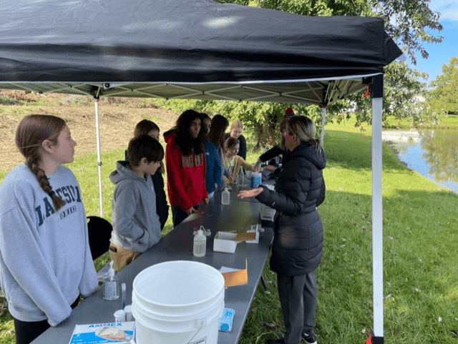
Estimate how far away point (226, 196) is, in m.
3.48
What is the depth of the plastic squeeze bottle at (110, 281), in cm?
161.3
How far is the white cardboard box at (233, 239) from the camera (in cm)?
230.5
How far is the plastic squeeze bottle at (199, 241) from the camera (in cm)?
212.9
